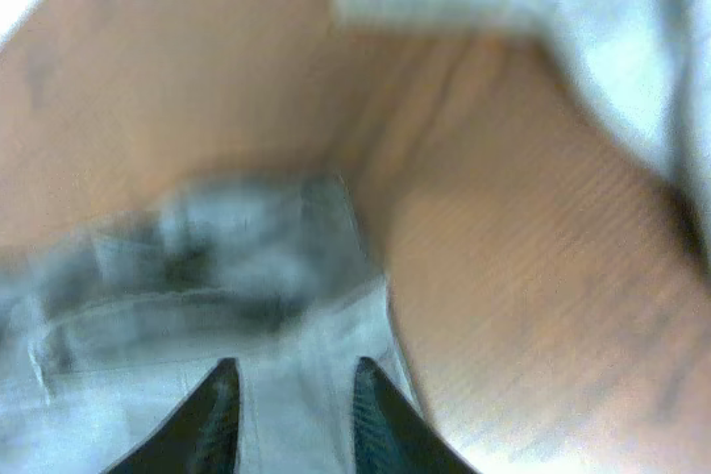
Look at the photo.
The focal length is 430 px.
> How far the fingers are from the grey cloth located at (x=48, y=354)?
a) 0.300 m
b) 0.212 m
a
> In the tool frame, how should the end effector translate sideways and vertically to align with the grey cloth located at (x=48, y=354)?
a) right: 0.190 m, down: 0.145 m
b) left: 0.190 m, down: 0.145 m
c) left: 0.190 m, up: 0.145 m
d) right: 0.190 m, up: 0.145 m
b
